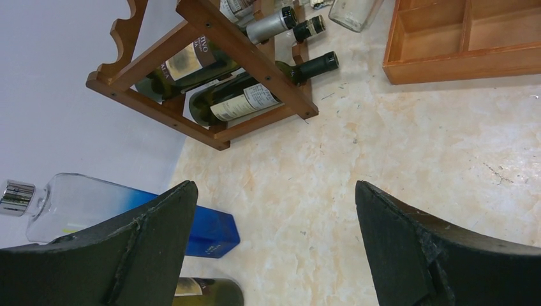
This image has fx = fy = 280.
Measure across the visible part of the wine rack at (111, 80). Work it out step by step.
True size ≈ 34.3 cm
Opposite edges: (113, 24), (307, 118)
Apparent size = √((307 - 113)² + (118 - 24)²) = 216 px
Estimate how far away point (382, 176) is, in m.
0.37
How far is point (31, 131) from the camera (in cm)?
48.2
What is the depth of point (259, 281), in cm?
41.9
